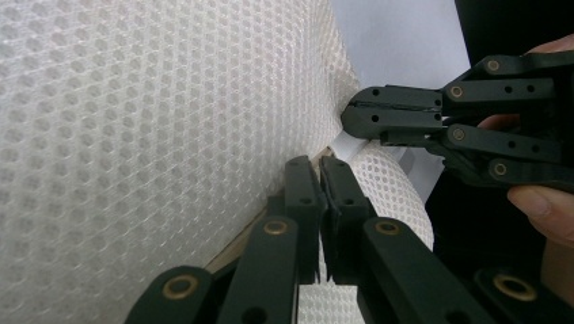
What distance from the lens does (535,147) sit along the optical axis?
4.75 inches

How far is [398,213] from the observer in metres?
0.14

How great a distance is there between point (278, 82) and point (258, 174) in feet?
0.12

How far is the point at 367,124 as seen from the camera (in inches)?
5.03

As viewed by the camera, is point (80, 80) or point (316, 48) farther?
point (316, 48)

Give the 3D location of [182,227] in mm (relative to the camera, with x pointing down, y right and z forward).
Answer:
(20, -32, 89)

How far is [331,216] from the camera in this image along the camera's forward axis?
0.269 feet

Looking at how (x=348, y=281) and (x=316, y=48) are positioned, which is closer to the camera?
(x=348, y=281)

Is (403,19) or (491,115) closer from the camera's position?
(491,115)

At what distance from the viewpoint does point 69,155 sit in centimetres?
7.0

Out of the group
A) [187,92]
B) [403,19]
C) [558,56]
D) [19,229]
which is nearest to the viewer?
[19,229]

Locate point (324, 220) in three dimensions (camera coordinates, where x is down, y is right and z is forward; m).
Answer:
(0.017, 0.011, 0.087)

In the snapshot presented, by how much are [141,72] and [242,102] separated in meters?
0.03

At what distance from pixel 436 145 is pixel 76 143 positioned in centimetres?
13.0

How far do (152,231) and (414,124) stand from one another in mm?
107

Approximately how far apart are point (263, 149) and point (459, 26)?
0.28m

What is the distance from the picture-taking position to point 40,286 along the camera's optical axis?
66mm

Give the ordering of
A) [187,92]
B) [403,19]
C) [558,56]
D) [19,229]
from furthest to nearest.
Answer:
[403,19] → [558,56] → [187,92] → [19,229]

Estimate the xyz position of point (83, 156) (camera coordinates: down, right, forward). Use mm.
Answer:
(-1, -50, 72)

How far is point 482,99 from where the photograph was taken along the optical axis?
12.4cm

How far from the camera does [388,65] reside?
184 millimetres

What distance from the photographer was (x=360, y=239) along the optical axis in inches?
3.06

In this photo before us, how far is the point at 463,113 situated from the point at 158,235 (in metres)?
0.14
